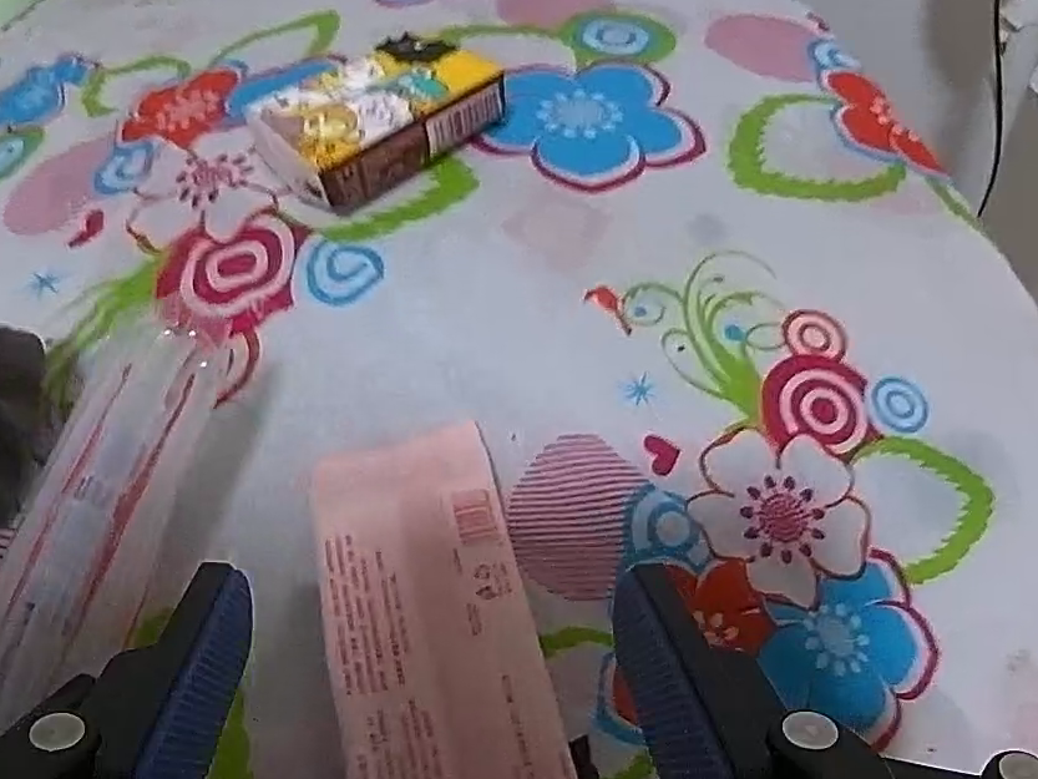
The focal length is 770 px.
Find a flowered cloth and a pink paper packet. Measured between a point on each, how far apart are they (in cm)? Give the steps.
Flowered cloth: pixel (685, 305), depth: about 18.8 cm
Pink paper packet: pixel (436, 653), depth: about 14.1 cm
Difference across the image: about 9.6 cm
Depth difference = 18.8 - 14.1 = 4.7 cm
Straight-line distance = sqrt(difference across the image^2 + depth difference^2) = sqrt(9.6^2 + 4.7^2) = 10.7 cm
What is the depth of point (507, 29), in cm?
30.1
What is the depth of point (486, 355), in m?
0.187
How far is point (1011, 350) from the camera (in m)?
0.162
